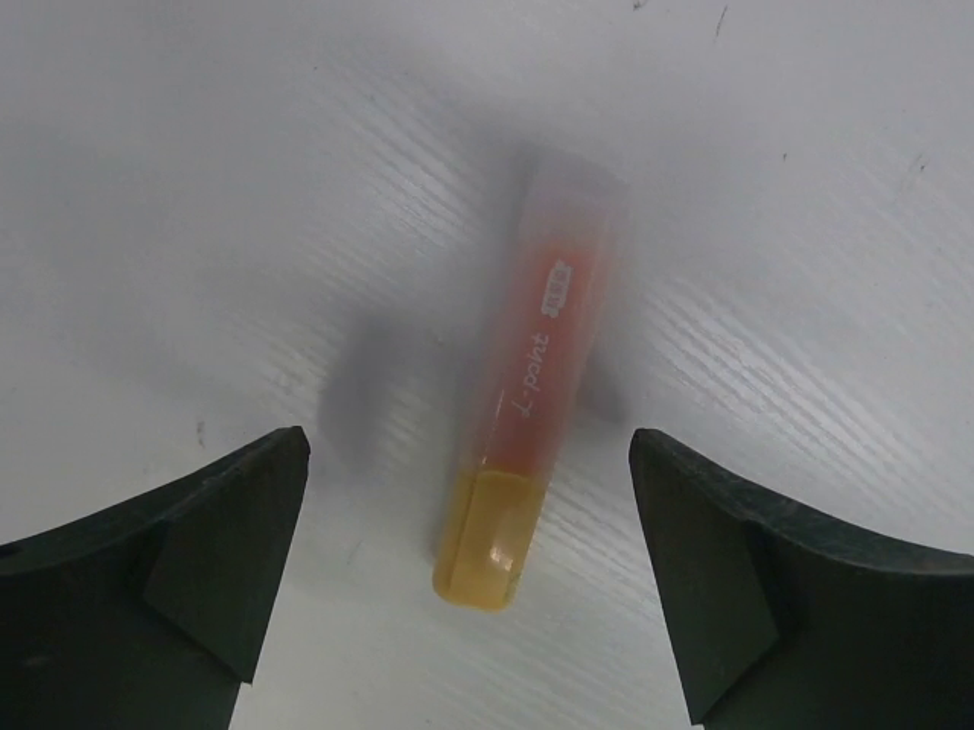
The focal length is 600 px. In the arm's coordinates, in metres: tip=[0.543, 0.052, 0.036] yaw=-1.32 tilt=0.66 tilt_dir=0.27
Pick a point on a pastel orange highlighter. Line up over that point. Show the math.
Pastel orange highlighter: pixel (548, 320)
Where the gripper would land: (468, 435)
Error right in the image ≈ 0.020 m
Error up in the image ≈ 0.030 m
Image right, in the arm's axes = (cos(yaw), sin(yaw)) = (cos(-1.32), sin(-1.32)) = (0.248, -0.969)
Image up, in the arm's axes = (-sin(yaw), cos(yaw)) = (0.969, 0.248)
Move = error right · image right + error up · image up = 0.020 · (0.248, -0.969) + 0.030 · (0.969, 0.248) = (0.034, -0.012) m
Target = tip + move = (0.543, 0.052) + (0.034, -0.012) = (0.577, 0.040) m
Distance to move = √(0.034² + (-0.012)²) = 0.036 m
Lined up already (within 0.02 m)? 0.036 ≥ 0.02, so no
